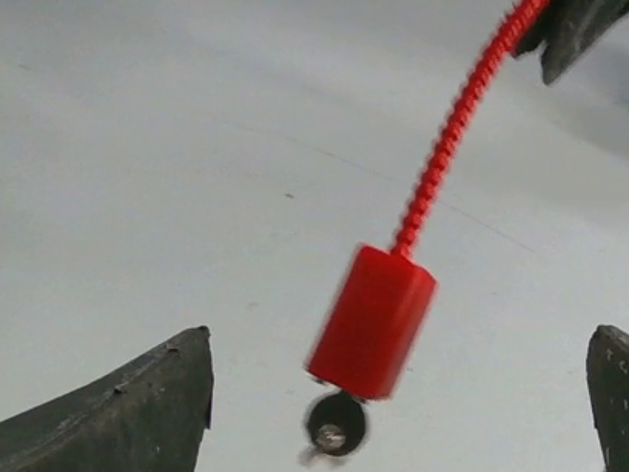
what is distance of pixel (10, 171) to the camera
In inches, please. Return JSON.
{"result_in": 18.3}
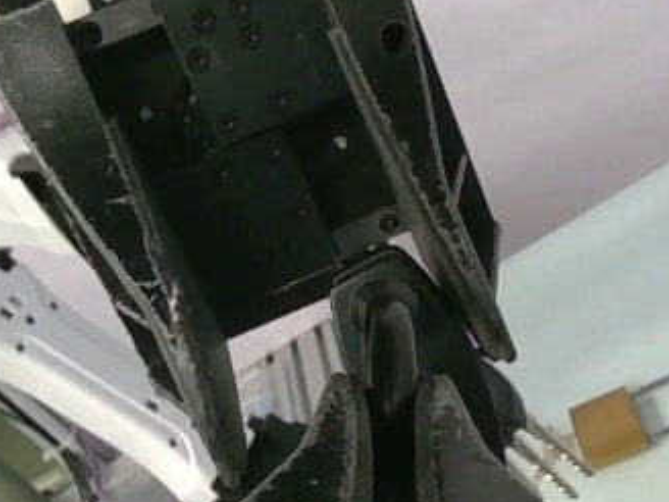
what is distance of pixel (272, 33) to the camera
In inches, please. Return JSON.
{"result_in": 8.9}
